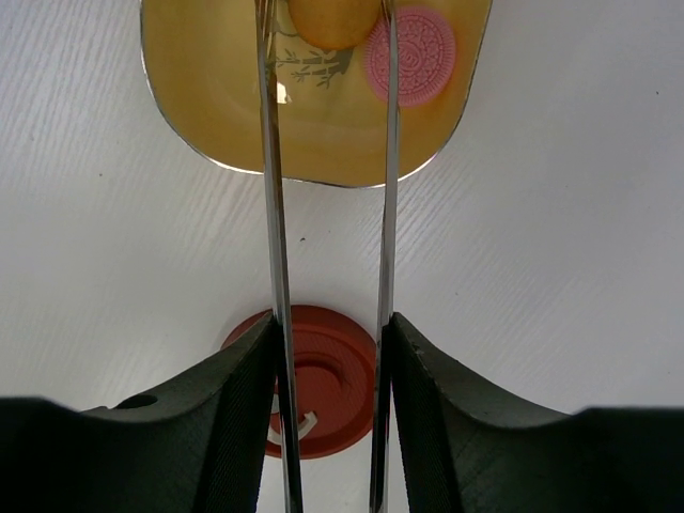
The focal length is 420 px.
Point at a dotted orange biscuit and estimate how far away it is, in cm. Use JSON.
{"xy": [328, 24], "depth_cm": 19.7}
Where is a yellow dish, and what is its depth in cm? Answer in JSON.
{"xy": [198, 43], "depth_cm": 19.7}
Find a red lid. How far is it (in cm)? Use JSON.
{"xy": [333, 347], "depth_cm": 26.6}
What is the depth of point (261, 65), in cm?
20.7
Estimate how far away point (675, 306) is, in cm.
28.1
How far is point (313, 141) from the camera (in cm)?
21.5
